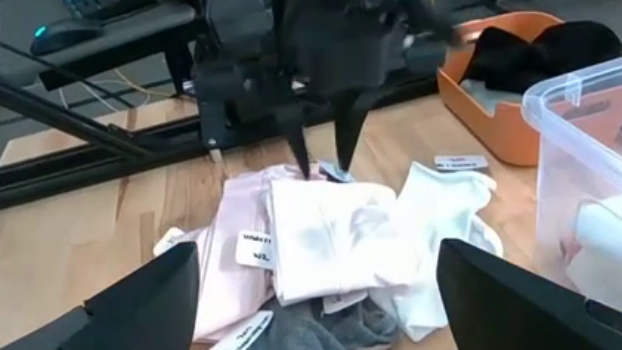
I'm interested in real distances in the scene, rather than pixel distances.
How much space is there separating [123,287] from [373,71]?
9.52 inches

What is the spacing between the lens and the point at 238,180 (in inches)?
18.59

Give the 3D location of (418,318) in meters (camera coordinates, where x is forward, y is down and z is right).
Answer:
(0.360, 0.106, 0.079)

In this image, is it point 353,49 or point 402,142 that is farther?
point 402,142

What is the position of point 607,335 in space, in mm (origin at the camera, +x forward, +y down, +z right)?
(66, 21, 39)

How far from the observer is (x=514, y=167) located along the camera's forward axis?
0.493m

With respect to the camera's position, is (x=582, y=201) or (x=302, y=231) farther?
(x=302, y=231)

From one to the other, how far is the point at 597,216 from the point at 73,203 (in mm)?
514

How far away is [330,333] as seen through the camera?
346 mm

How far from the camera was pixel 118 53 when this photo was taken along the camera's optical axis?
0.816 metres

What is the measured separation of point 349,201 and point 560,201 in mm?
176

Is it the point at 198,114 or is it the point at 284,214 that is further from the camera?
the point at 198,114

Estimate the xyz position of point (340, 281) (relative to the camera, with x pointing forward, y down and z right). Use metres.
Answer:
(0.359, 0.079, 0.021)

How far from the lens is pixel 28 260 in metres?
0.475

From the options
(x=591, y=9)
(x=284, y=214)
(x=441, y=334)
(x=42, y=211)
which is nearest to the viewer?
(x=441, y=334)

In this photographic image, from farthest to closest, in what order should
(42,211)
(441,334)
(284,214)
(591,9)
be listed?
(591,9), (42,211), (284,214), (441,334)

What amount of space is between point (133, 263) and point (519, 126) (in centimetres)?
38.9

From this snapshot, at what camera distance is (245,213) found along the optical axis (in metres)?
0.435

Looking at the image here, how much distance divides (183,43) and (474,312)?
0.859 meters

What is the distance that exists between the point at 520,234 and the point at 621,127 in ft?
0.379

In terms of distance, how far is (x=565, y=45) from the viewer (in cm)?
49.7

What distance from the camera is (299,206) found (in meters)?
0.441

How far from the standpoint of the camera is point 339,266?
37.2 cm
